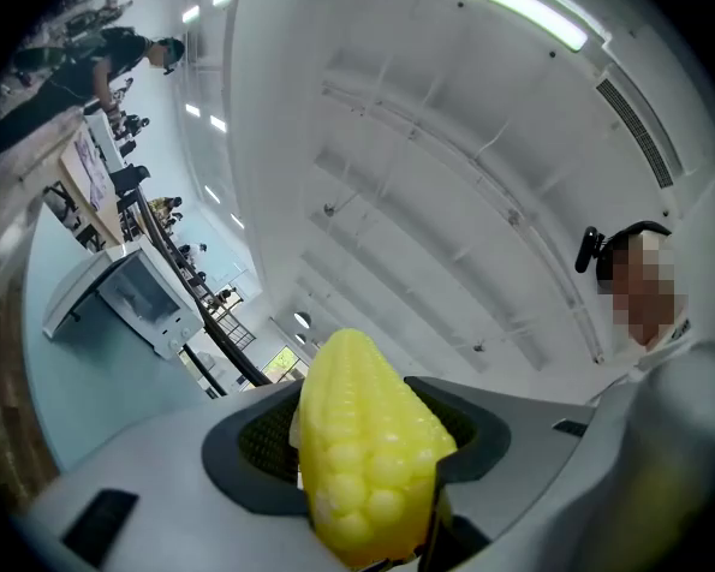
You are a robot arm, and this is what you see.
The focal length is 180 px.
Prompt: Which is further off, pixel [393, 164] or pixel [325, 245]?
Response: pixel [325, 245]

Prompt: Let me know the depth of pixel [327, 286]. Measure in meters.
Response: about 5.19m

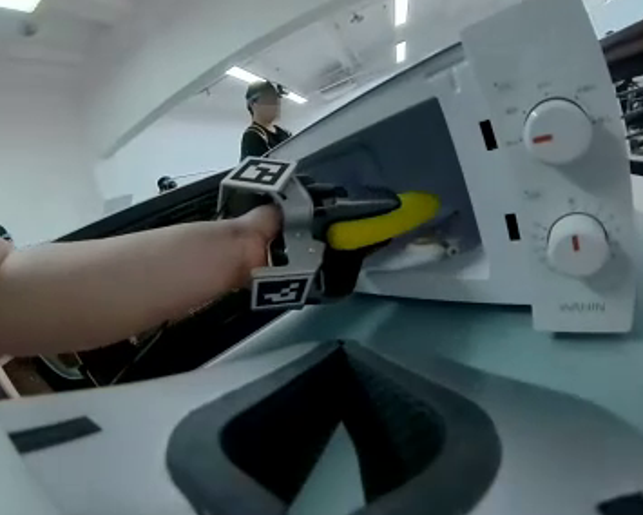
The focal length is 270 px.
Prompt: Which is further off, pixel [256, 66] or pixel [450, 325]?
Response: pixel [256, 66]

Prompt: Let me know the depth of the corn at [383, 223]. Measure in meters.
Response: about 0.28m

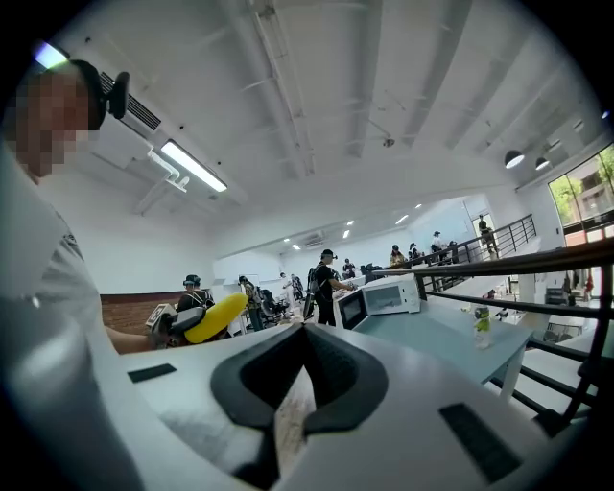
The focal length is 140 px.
Prompt: Which is further off, pixel [181, 215] or the microwave at [389, 298]?
Response: pixel [181, 215]

Prompt: Let me know the depth of pixel [313, 118]. Measure in meters.
Response: about 1.84m

